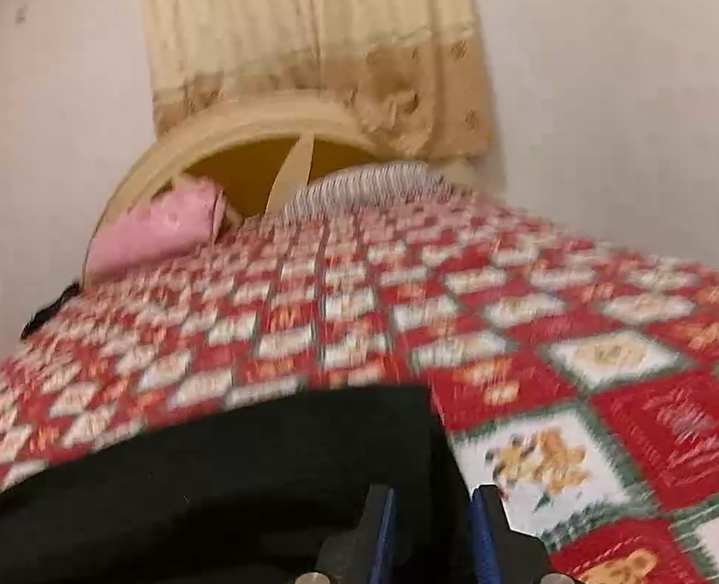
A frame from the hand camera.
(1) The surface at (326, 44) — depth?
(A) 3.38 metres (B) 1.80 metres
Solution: (B)
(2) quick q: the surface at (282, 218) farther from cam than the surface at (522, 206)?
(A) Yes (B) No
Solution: (B)
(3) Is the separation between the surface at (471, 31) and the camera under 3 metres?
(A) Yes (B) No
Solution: (A)
